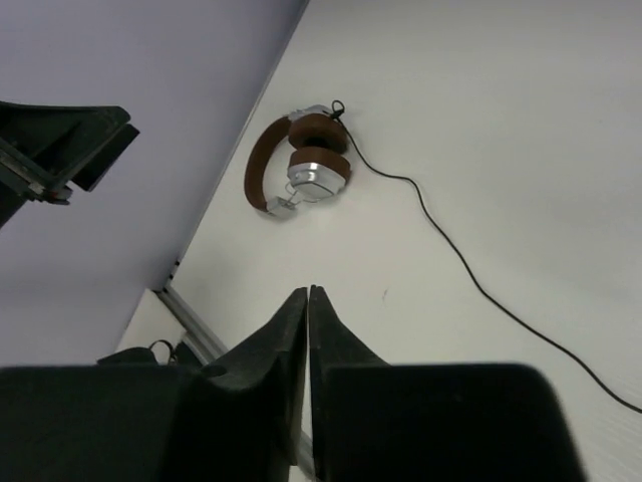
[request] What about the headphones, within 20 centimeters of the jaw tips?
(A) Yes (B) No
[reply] B
